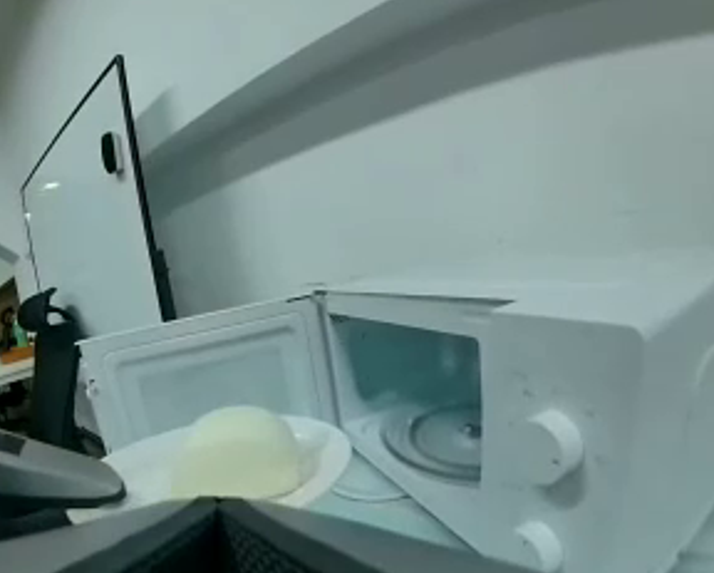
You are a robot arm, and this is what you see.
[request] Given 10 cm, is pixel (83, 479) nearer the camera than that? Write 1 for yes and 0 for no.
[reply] 0
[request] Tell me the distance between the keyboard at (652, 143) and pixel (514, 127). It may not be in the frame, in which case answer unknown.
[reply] unknown
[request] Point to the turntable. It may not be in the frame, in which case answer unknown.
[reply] (430, 437)
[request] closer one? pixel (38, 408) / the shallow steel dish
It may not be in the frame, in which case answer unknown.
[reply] unknown
